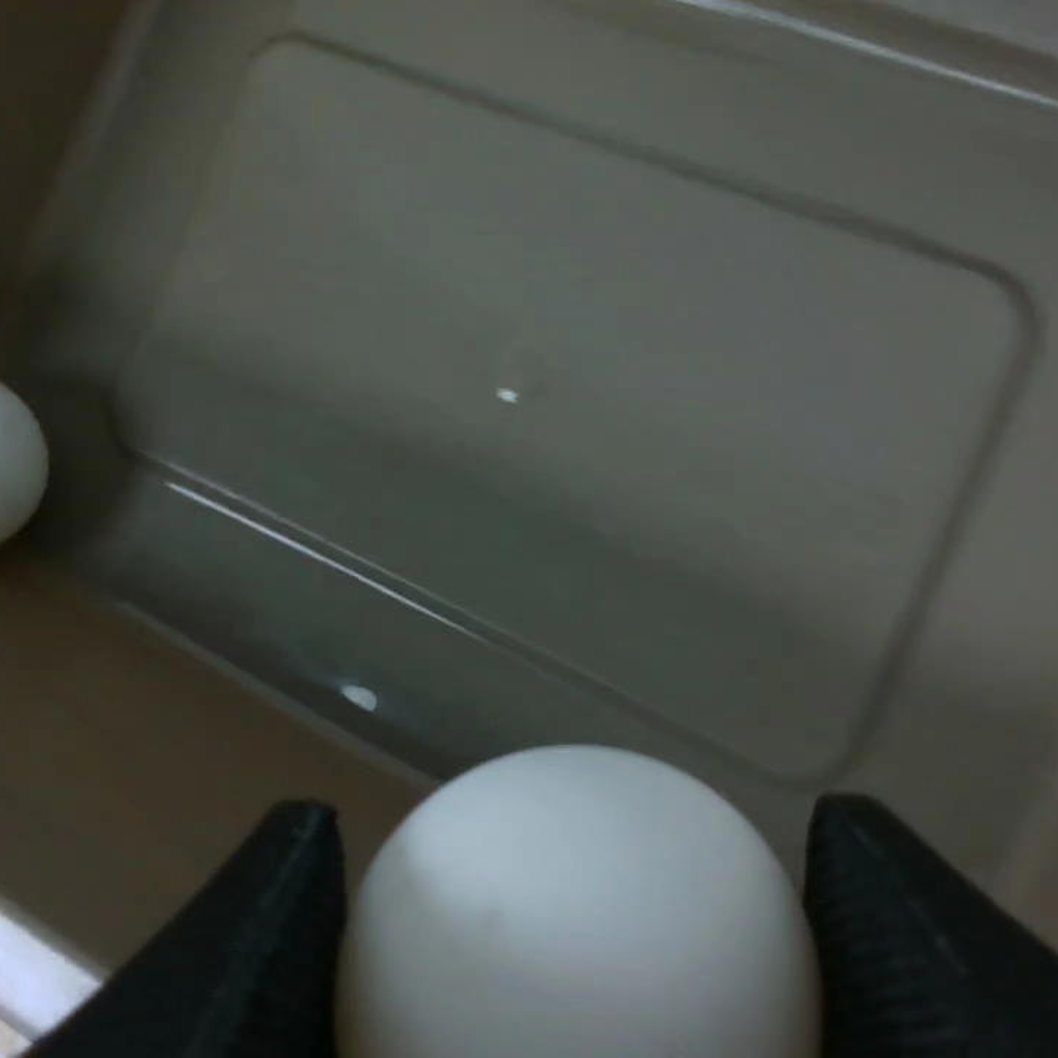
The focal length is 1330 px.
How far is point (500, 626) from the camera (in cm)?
25.9
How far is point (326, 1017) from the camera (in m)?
0.10
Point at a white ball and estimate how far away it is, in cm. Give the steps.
Pixel: (575, 916)
Endpoints: (354, 902), (797, 902)
Size in pixels = 797 − 354 = 443 px
Physical size ≈ 3.4 cm
Distance from the camera = focal length × physical size / size in pixels = 1330 × 3.4 / 443 = 10.2 cm
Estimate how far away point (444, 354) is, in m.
0.27
